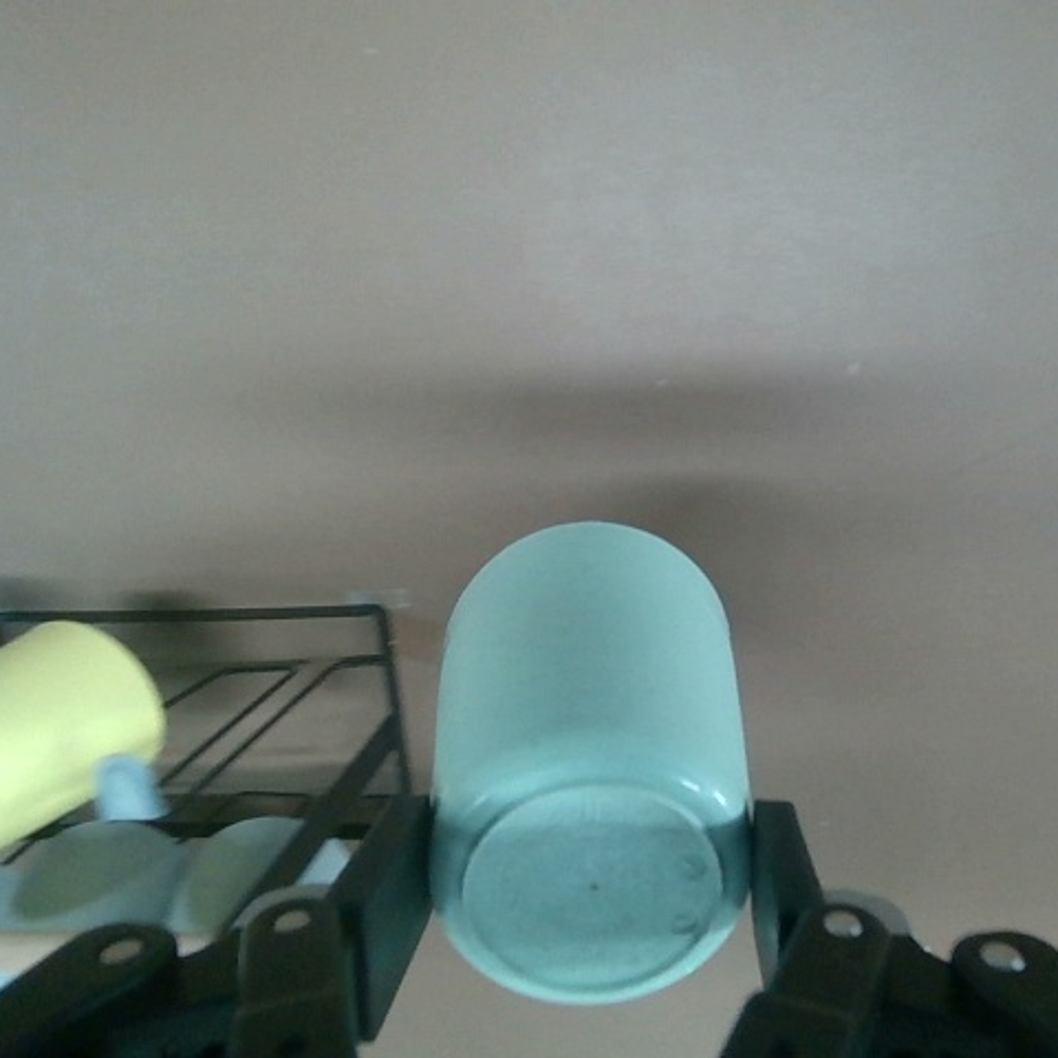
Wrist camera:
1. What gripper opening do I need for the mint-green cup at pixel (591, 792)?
Approx. 2.2 inches.
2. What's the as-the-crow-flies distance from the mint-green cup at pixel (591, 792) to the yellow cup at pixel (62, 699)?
Approx. 11.8 inches.
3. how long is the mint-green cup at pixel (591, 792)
Approx. 4.1 inches.
